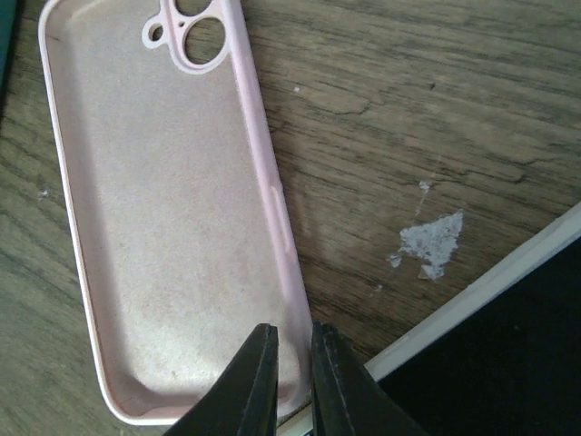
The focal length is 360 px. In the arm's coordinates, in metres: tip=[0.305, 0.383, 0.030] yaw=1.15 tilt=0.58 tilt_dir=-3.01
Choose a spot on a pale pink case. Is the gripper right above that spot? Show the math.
Pale pink case: pixel (186, 253)
Spot straight below the gripper: (302, 338)
Gap right in the image ≈ -0.041 m
Gap up in the image ≈ 0.023 m
Image right, in the arm's axes = (cos(yaw), sin(yaw)) = (cos(1.15), sin(1.15)) = (0.408, 0.913)
Image up, in the arm's axes = (-sin(yaw), cos(yaw)) = (-0.913, 0.408)
Move = gap right × image right + gap up × image up = -0.041 × (0.408, 0.913) + 0.023 × (-0.913, 0.408) = (-0.038, -0.028) m
Goal = tip + move = (0.305, 0.383) + (-0.038, -0.028) = (0.267, 0.355) m
Distance to move = √((-0.038)² + (-0.028)²) = 0.047 m
Lined up (within 0.02 m)? 0.047 ≥ 0.02, so no
